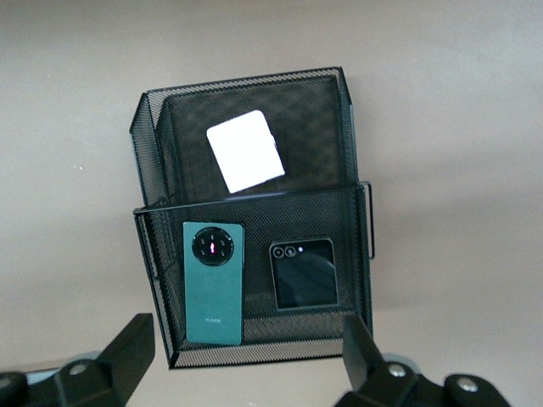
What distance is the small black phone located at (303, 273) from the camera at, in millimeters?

Somewhere near 375 mm.

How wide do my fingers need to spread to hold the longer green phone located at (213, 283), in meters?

Approximately 0.069 m.

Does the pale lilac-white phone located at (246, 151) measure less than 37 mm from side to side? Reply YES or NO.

NO

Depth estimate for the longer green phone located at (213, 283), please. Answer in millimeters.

Close to 384 mm.

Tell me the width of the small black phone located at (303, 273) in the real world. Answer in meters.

I'd put it at 0.071 m.

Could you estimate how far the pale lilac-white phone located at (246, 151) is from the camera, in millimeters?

Its depth is about 399 mm.

